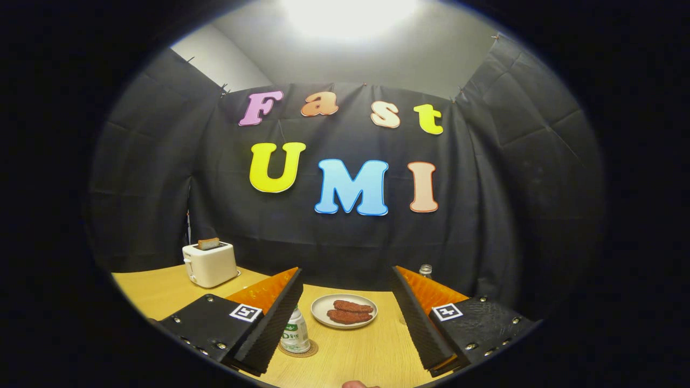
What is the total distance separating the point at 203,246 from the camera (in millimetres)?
464

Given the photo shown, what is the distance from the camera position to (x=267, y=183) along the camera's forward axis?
79.1cm

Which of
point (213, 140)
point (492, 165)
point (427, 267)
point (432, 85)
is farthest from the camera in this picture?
point (432, 85)

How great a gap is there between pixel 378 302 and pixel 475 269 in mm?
565

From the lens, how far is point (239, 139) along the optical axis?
0.810 metres

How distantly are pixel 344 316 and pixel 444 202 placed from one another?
71.7 centimetres

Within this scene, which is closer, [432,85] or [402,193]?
[402,193]

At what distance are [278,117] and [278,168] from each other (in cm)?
36.2

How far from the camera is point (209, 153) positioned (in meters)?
0.792

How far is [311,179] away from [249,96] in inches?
33.01

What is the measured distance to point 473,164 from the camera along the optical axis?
754 millimetres

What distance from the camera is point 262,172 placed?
2.611 feet

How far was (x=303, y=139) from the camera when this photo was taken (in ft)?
2.672

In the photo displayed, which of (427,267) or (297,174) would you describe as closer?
(427,267)

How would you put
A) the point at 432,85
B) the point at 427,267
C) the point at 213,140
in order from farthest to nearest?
the point at 432,85, the point at 213,140, the point at 427,267

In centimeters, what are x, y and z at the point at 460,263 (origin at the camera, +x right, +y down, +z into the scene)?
(56.2, 36.0, 70.2)

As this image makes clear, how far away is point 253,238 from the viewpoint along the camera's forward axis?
0.762 metres

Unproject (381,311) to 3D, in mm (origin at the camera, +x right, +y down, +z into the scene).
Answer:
(106, 403, 453)

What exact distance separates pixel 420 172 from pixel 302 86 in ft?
3.008

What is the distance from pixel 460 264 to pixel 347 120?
102.4 cm

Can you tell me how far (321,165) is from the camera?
2.632 ft

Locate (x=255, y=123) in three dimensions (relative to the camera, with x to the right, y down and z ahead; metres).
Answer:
(-0.530, -0.506, 0.819)
